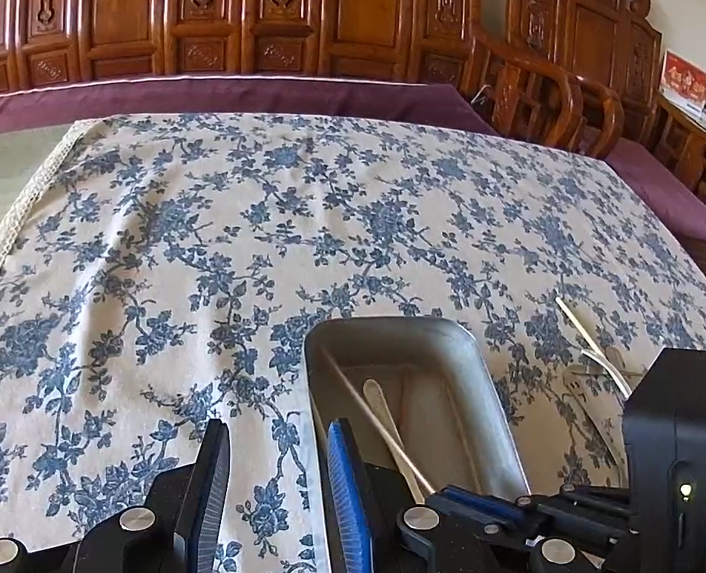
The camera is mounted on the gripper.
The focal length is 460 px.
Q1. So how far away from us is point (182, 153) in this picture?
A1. Approximately 54.4 centimetres.

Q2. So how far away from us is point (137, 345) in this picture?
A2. Approximately 31.9 centimetres.

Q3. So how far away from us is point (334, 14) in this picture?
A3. Approximately 113.8 centimetres.

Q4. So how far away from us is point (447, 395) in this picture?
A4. Approximately 33.3 centimetres.

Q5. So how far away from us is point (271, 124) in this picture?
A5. Approximately 64.0 centimetres.

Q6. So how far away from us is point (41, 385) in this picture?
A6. Approximately 27.2 centimetres.

